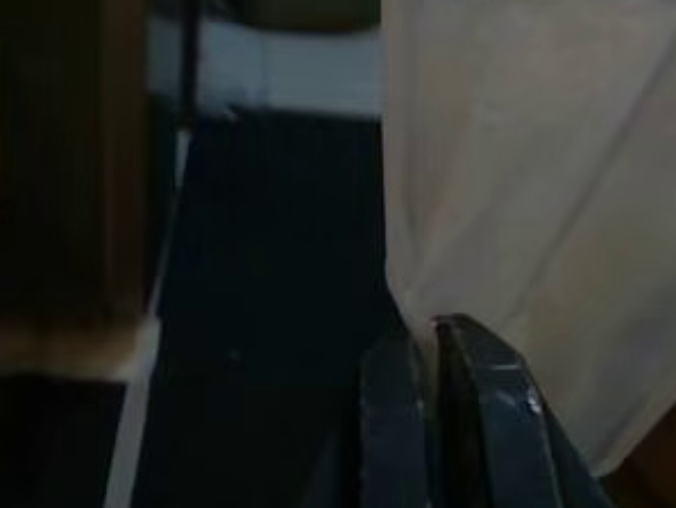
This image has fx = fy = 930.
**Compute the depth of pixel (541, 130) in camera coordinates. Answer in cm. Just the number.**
12.4

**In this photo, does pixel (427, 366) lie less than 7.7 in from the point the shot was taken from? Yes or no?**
Yes.

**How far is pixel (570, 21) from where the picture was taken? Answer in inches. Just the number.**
5.1

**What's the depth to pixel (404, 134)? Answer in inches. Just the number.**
5.0

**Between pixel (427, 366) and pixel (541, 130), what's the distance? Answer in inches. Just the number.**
1.6

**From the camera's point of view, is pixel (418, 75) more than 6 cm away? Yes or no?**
Yes.

